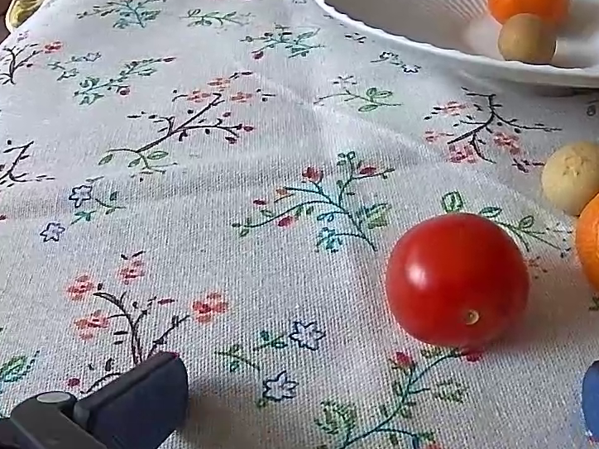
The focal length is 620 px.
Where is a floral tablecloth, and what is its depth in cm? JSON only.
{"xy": [206, 184], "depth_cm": 21.1}
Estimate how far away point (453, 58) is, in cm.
19.8
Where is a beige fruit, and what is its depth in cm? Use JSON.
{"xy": [578, 175], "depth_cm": 19.0}
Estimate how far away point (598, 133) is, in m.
0.238
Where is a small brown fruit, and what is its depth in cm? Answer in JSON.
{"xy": [524, 39], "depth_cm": 25.3}
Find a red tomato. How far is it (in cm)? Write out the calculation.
Pixel: (457, 279)
Edges: (385, 269), (528, 291)
Size in pixels = sqrt((528 - 385)**2 + (291 - 269)**2) = 145 px
Actual size ~ 3.7 cm
Distance = focal length * actual size / size in pixels = 620 * 3.7 / 145 = 15.8 cm
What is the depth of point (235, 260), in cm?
18.5
